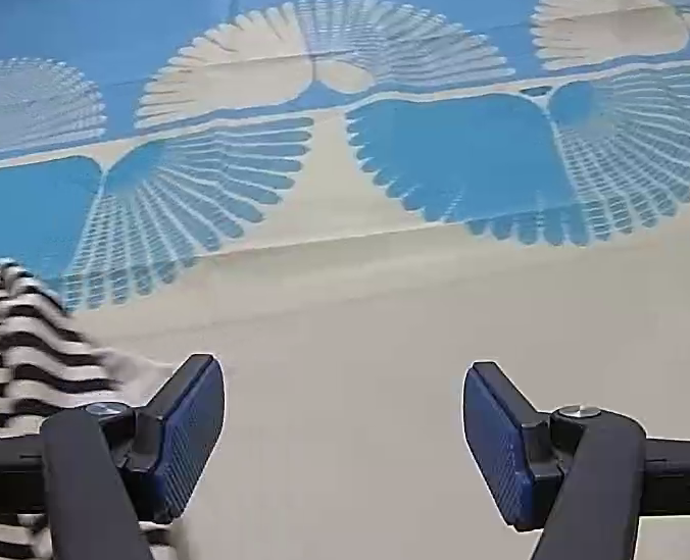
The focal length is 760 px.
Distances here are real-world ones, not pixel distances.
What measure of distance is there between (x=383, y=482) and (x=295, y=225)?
0.165 meters

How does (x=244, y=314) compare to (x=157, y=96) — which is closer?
(x=244, y=314)

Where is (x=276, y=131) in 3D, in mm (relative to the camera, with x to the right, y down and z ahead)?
(-45, -96, 487)

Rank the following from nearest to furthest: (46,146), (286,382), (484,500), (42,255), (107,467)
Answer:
(107,467), (484,500), (286,382), (42,255), (46,146)

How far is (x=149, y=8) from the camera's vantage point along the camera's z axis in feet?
2.073

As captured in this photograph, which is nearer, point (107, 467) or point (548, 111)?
point (107, 467)

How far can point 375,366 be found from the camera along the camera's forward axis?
355 mm

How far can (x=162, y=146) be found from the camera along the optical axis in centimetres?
49.1

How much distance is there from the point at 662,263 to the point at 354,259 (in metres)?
0.163

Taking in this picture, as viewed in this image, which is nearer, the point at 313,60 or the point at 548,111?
the point at 548,111

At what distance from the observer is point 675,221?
39.1 centimetres

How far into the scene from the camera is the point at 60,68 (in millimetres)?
582

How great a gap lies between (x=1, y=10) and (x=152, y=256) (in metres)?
0.425

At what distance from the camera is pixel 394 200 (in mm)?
429

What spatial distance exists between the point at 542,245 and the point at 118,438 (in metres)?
0.328

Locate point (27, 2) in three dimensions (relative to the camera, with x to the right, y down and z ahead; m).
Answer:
(-0.319, -0.270, 0.677)

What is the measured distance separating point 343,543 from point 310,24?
41.2 centimetres

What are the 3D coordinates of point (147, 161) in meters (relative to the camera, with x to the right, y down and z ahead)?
(-0.130, -0.076, 0.485)

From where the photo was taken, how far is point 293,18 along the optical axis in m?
0.582

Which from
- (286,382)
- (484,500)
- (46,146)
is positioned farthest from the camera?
(46,146)

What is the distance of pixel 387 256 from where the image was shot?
401 mm

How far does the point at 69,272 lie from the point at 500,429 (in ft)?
1.198

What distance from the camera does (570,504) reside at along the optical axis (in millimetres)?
76
